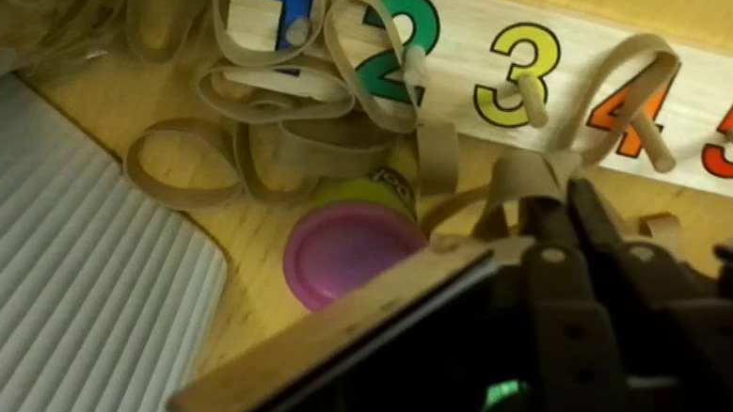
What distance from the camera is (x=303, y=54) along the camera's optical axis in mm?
247

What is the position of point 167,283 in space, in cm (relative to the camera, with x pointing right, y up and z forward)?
(-7.4, -2.9, 27.5)

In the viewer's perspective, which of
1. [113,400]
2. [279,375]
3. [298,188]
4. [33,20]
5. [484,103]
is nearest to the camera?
[279,375]

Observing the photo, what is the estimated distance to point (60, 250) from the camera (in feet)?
0.797

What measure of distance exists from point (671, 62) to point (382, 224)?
0.376 feet

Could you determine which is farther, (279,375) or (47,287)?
(47,287)

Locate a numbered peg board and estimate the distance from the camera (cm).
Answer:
(688, 90), 24.2 cm

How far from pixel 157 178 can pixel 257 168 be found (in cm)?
4.4

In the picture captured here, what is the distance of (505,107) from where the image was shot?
25.2 centimetres

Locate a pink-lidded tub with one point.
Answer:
(351,249)

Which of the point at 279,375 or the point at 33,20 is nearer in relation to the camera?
the point at 279,375

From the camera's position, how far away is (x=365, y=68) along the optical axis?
0.811 ft

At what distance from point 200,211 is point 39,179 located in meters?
0.062

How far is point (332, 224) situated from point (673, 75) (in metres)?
0.129

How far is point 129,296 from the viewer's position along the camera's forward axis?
0.256 meters

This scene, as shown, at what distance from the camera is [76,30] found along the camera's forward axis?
212 mm

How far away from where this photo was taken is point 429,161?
0.839 ft

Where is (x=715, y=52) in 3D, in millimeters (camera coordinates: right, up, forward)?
(126, 55, 234)

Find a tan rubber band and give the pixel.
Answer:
[524, 180]

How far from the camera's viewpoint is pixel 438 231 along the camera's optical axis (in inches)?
11.45
